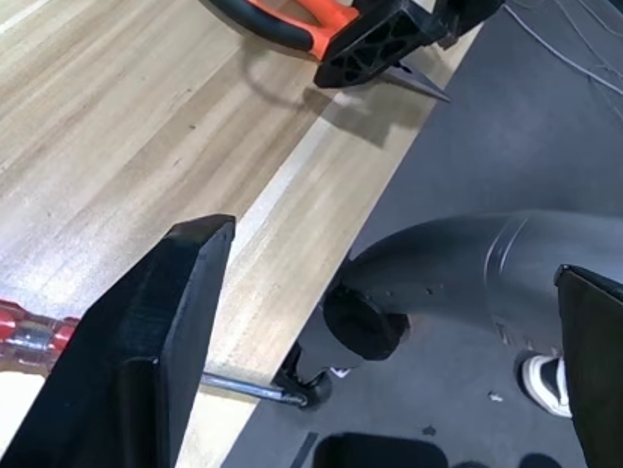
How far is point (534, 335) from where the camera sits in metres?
0.437

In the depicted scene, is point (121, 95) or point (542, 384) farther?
point (542, 384)

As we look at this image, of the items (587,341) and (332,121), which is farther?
(332,121)

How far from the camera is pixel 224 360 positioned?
256mm

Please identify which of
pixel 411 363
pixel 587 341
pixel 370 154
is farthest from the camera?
pixel 411 363

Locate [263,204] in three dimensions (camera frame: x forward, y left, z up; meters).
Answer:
(0.294, 0.024, 0.014)

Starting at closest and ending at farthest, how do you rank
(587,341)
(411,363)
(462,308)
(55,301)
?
(587,341) < (55,301) < (462,308) < (411,363)

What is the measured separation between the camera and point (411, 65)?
0.364m

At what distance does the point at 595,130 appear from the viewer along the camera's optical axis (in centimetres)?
139.4

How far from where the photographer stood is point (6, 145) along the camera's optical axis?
0.263 metres

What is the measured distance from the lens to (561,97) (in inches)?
55.06

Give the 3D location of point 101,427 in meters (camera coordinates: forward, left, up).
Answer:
(0.076, 0.026, -0.024)

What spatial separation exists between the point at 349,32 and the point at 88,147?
138 mm

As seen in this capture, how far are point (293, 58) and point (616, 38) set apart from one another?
63.17 inches

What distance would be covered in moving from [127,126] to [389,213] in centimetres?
81.0

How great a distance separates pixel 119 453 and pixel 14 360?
16.8cm

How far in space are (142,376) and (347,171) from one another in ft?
0.815

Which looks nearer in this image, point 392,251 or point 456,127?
point 392,251

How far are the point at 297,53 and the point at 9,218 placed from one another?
0.577 ft

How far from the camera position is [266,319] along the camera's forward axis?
0.270 m

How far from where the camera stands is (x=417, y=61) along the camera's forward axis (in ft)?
1.225

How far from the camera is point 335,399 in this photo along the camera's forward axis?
35.52 inches

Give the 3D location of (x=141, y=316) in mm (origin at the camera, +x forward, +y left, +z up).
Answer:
(88, 25, -12)
